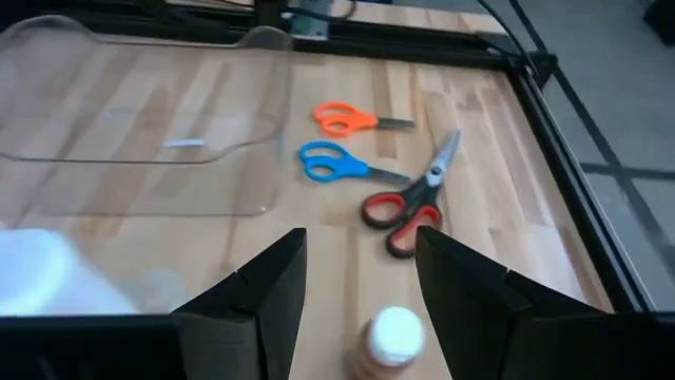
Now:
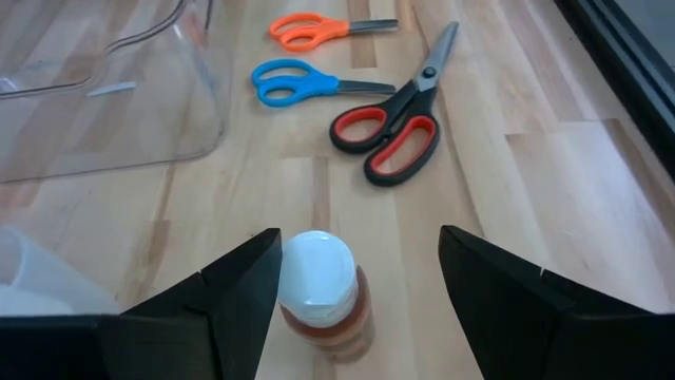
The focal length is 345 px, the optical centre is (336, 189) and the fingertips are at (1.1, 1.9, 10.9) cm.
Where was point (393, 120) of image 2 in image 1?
[409, 207]
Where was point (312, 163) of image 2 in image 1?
[346, 232]
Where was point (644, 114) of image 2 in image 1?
[585, 226]
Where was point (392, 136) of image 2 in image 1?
[407, 219]
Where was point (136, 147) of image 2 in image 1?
[205, 200]
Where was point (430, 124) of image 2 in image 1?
[436, 213]
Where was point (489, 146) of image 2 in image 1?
[477, 235]
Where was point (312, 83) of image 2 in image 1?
[348, 166]
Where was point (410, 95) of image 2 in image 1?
[422, 188]
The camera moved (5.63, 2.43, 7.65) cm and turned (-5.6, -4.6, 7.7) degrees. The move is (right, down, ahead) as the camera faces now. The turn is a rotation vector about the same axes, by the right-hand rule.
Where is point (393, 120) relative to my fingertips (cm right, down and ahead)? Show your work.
In image 1: (409, 207)
Lens distortion: small
With the camera's turn undone = (409, 207) rotated by (5.6, 4.6, -7.7) degrees = (438, 161)
Shift in x = 438 - 393 = 45 px
Pixels from centre = 438 - 336 = 102 px
Depth = (focal length × move right - pixels from centre × move ahead) / shift = (345 × 5.63 - 102 × 7.65) / 45 = (1942.35 - 780.3) / 45 = 1162.05 / 45 = 25.8 cm
Right of the camera = (x - centre x) × depth / focal length = (393 - 336) × 25.8 / 345 = 4.3 cm
Down from the camera = (y - centre y) × depth / focal length = (120 - 189) × 25.8 / 345 = -5.2 cm
From the fingertips = (right, down, depth) - fingertips = (4.3, -5.2, 25.8) - (1.1, 1.9, 10.9) = (3.2, -7.1, 14.9) cm
If I closed now, would that point be between the fingertips? no
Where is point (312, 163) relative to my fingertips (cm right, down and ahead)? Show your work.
In image 1: (346, 232)
Lens distortion: small
With the camera's turn undone = (346, 232) rotated by (5.6, 4.6, -7.7) degrees = (377, 195)
Shift in x = 377 - 312 = 65 px
Pixels from centre = 377 - 336 = 41 px
Depth = (focal length × move right - pixels from centre × move ahead) / shift = (345 × 5.63 - 41 × 7.65) / 65 = (1942.35 - 313.65) / 65 = 1628.7 / 65 = 25.1 cm
Right of the camera = (x - centre x) × depth / focal length = (312 - 336) × 25.1 / 345 = -1.7 cm
Down from the camera = (y - centre y) × depth / focal length = (163 - 189) × 25.1 / 345 = -1.9 cm
From the fingertips = (right, down, depth) - fingertips = (-1.7, -1.9, 25.1) - (1.1, 1.9, 10.9) = (-2.8, -3.8, 14.2) cm
If I closed now, would that point be between the fingertips? no
